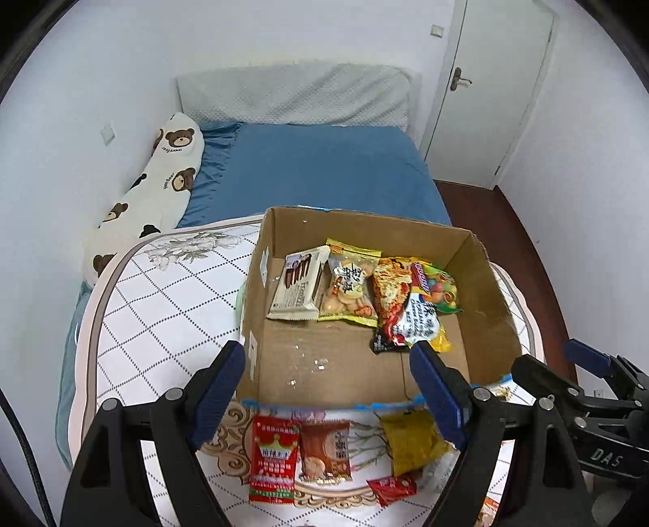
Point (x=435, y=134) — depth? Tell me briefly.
Around 1481 millimetres.
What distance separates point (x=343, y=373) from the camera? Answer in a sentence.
It's about 307 millimetres away.
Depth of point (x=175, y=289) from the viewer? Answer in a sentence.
Its depth is about 324 millimetres.
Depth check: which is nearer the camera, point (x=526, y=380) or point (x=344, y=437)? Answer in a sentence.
Pretty sure it's point (x=526, y=380).
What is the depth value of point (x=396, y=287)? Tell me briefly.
Somewhere near 352 millimetres.
